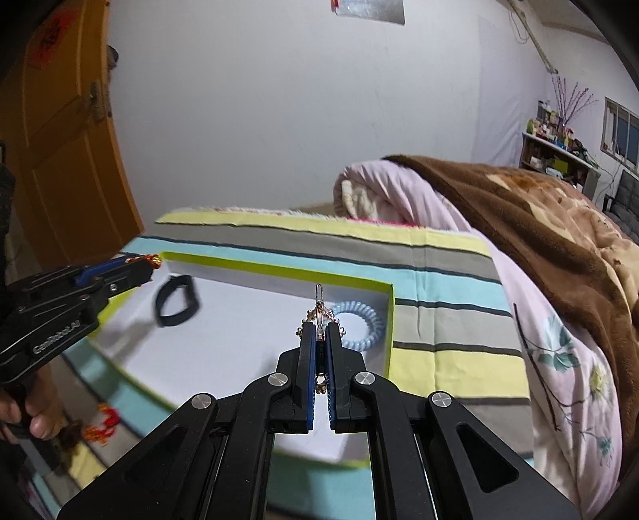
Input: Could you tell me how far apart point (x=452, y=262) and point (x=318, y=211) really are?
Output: Approximately 1.131 metres
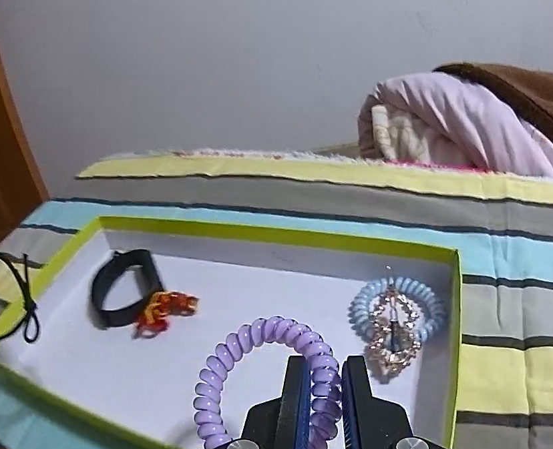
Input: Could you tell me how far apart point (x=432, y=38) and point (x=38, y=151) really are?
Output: Approximately 1.395 metres
